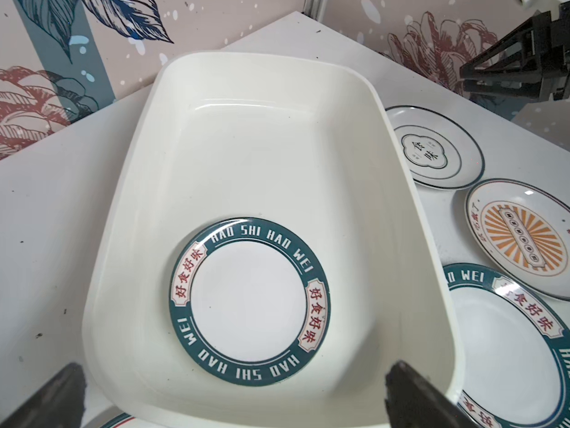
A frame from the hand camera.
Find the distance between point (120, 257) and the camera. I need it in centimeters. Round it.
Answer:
Approx. 29 centimeters
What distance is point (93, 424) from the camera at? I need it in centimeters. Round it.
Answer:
Approx. 27 centimeters
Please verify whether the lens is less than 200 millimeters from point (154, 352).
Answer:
No
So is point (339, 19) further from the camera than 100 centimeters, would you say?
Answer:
No
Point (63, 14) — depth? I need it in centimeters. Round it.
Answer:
Approx. 37 centimeters
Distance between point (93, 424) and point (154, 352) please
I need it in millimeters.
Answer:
Approx. 76 millimeters
